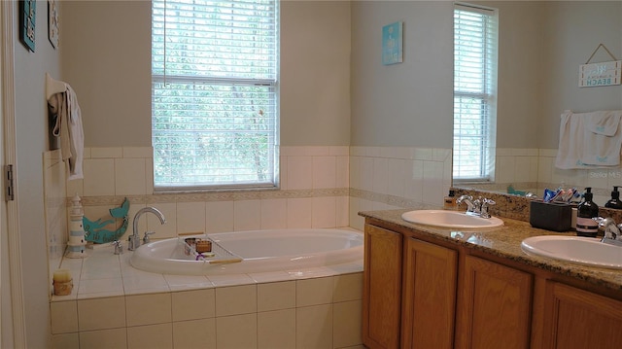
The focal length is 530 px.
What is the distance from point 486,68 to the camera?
2.76 metres

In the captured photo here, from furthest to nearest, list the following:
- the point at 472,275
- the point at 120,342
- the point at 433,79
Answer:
the point at 433,79
the point at 120,342
the point at 472,275

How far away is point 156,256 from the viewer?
3.34 m

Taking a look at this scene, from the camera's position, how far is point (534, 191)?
2463mm

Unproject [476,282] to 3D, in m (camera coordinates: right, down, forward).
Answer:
(0.64, 0.41, 2.02)

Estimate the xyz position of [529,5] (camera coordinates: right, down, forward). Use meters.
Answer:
(1.04, -0.80, 2.50)

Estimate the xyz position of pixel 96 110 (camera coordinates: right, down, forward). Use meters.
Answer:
(-1.43, -0.43, 3.51)

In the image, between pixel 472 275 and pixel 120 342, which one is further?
pixel 120 342

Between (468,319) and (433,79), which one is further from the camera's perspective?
(433,79)

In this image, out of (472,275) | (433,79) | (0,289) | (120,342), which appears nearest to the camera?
(0,289)

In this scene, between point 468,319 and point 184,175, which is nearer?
point 468,319

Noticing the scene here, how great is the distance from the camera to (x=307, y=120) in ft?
13.4

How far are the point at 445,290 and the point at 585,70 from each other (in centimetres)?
109

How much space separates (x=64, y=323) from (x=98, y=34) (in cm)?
196

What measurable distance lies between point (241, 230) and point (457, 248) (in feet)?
6.96

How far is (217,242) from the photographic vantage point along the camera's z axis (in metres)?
3.64

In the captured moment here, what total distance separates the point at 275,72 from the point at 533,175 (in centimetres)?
217

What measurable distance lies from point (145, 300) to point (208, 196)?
1.37m

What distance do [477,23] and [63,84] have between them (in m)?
2.18

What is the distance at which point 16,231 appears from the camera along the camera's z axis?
1544mm

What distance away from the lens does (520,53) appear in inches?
99.8

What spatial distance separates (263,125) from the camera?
4.02 metres

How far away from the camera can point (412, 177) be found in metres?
3.38
